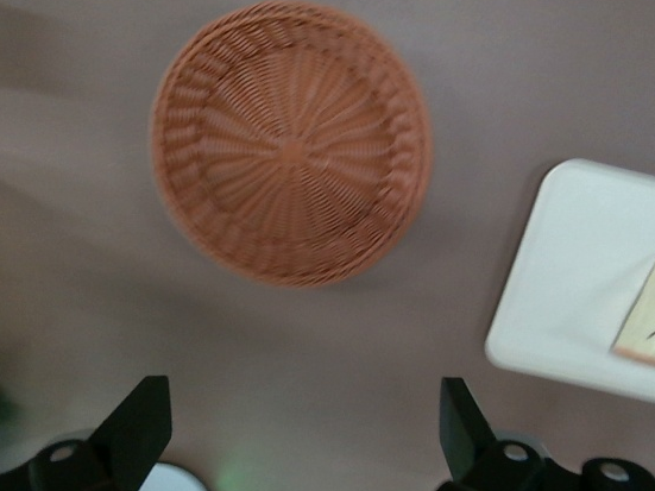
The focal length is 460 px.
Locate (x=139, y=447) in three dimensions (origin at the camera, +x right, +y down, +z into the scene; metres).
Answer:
(-0.052, 0.056, 0.129)

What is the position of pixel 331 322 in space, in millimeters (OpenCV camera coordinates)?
(5, 98, 591)

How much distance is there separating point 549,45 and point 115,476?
0.53m

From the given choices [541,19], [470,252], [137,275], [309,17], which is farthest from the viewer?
[137,275]

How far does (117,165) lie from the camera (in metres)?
0.55

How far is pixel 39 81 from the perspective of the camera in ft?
1.75

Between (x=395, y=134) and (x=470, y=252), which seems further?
(x=470, y=252)

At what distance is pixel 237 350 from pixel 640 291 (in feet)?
1.67

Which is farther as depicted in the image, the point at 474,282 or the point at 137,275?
the point at 137,275

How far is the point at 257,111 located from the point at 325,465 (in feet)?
1.61

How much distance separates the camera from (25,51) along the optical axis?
1.720 ft

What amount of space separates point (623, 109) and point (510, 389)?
363 millimetres

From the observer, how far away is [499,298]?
561mm

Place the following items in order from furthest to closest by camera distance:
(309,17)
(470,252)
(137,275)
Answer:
(137,275) > (470,252) > (309,17)

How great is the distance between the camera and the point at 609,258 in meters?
0.53

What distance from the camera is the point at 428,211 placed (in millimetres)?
536

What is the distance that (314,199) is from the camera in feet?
1.74

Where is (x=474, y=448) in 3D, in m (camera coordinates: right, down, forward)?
(0.036, 0.050, 0.112)

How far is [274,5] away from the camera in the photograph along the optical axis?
0.43m

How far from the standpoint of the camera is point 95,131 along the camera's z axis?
544mm

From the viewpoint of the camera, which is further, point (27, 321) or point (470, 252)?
point (27, 321)

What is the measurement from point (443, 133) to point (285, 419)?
0.43 metres

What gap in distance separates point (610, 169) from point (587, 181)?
27mm
